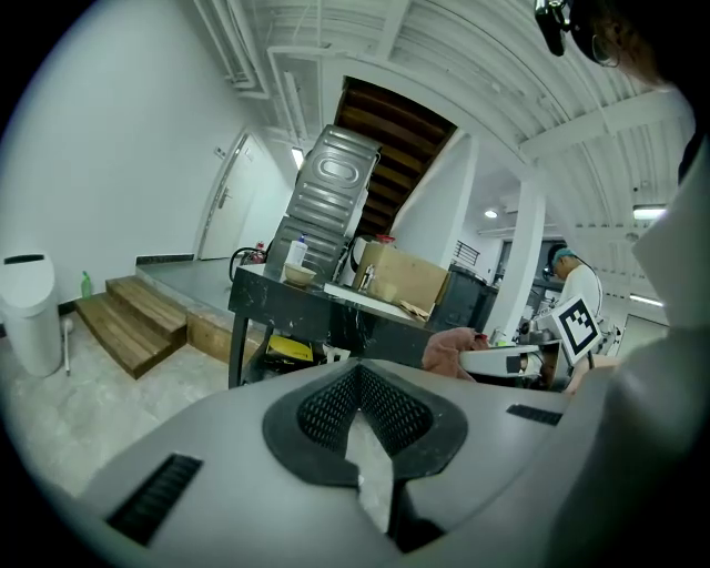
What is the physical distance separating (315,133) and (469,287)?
122.96 inches

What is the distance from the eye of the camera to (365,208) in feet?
8.919

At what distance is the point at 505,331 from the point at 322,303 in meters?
1.777

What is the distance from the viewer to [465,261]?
5.179 meters

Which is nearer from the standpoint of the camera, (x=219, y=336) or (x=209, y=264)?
(x=219, y=336)

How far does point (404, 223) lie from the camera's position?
2.533 meters

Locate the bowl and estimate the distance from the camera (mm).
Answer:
(296, 275), 531 mm

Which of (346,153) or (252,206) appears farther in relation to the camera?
(252,206)

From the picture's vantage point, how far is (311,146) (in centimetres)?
252.3

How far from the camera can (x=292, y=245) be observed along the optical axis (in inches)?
33.96

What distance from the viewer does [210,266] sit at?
197.3cm

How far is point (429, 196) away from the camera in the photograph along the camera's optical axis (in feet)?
6.197

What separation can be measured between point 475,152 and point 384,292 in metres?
1.723

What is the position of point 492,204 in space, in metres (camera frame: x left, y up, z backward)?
(-3.089, 1.737, -2.982)

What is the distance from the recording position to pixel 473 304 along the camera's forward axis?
1601 millimetres

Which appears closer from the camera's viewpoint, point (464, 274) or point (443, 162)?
point (464, 274)

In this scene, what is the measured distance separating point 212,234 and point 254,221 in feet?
4.080

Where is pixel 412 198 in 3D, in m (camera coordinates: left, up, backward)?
(-0.898, 1.325, -2.430)
